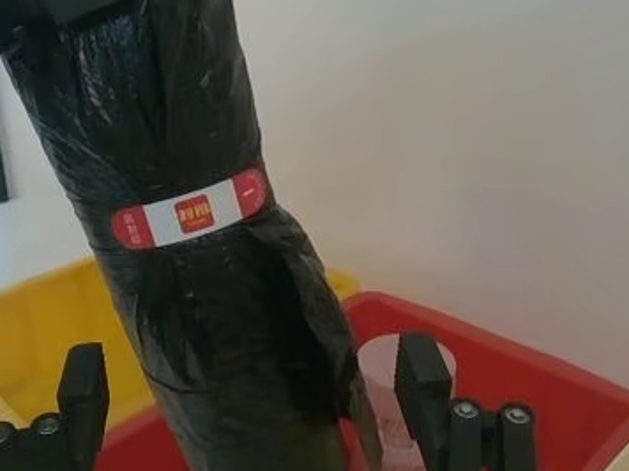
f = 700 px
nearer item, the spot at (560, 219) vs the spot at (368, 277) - the spot at (560, 219)
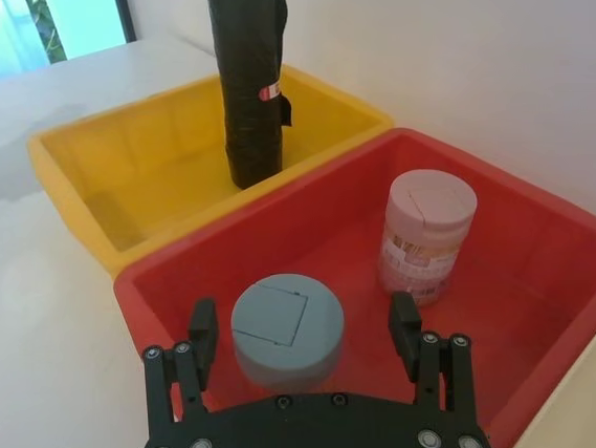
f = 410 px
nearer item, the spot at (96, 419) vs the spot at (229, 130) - the spot at (96, 419)
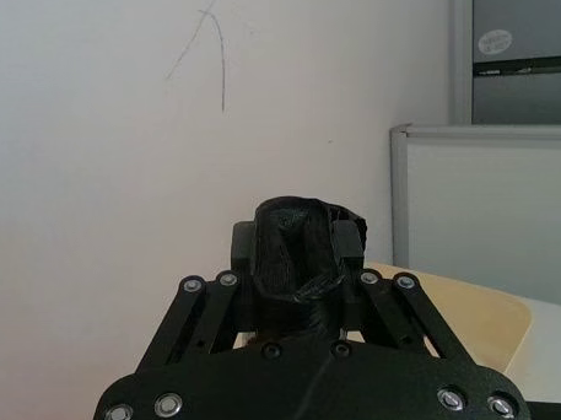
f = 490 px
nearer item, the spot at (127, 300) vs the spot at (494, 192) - the spot at (127, 300)
